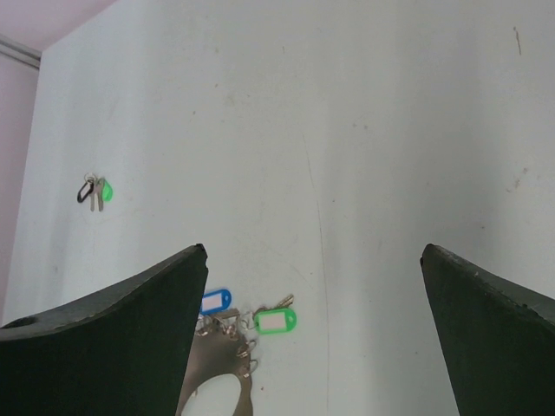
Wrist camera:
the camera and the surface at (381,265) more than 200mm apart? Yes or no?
yes
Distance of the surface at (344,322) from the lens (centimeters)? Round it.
32cm
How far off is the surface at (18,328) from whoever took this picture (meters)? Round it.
0.07m
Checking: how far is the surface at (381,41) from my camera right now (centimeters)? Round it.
35cm
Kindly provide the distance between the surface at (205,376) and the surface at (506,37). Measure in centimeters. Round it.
43cm
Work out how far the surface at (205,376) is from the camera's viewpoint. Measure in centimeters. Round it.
41cm
